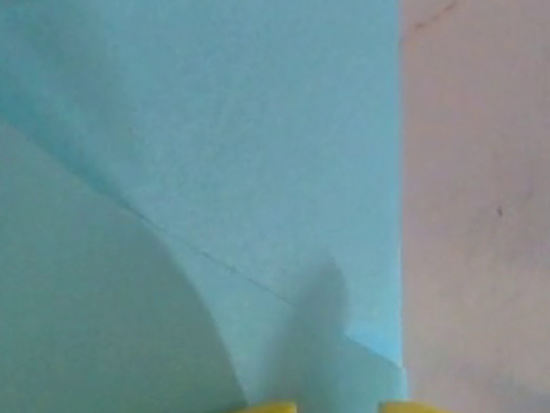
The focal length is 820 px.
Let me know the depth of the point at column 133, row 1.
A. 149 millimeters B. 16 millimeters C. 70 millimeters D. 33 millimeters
C
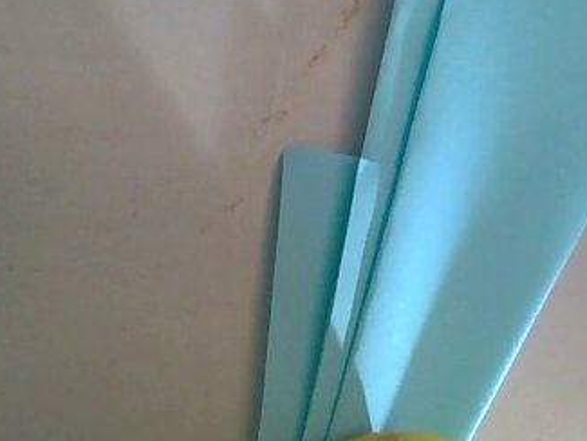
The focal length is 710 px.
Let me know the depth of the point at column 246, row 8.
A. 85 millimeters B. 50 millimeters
A
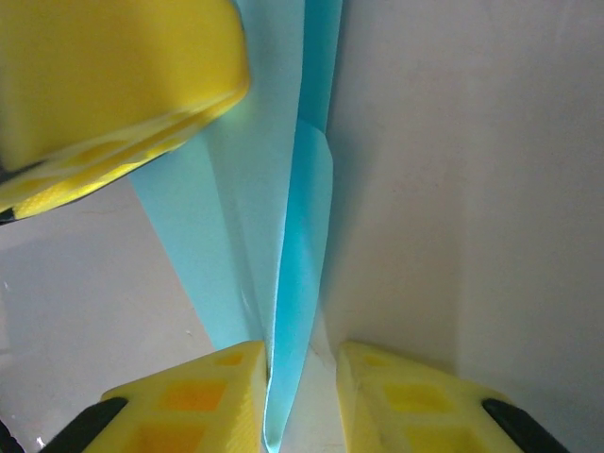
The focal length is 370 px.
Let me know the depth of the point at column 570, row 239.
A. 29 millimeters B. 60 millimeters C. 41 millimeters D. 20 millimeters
B
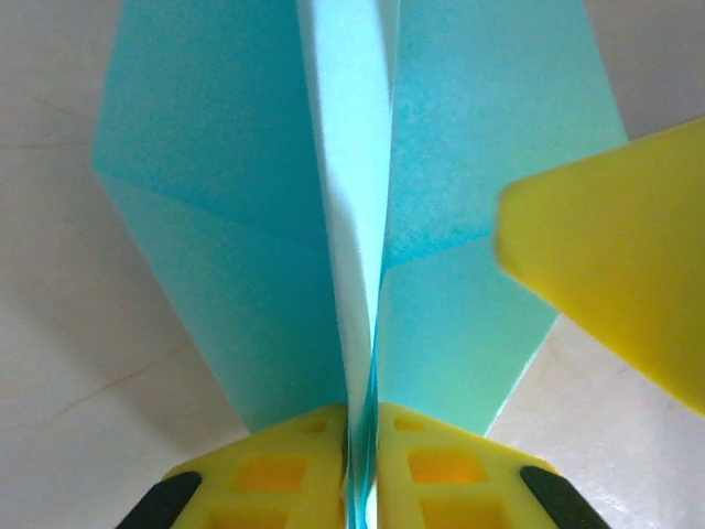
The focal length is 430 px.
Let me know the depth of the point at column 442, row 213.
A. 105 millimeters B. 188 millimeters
A
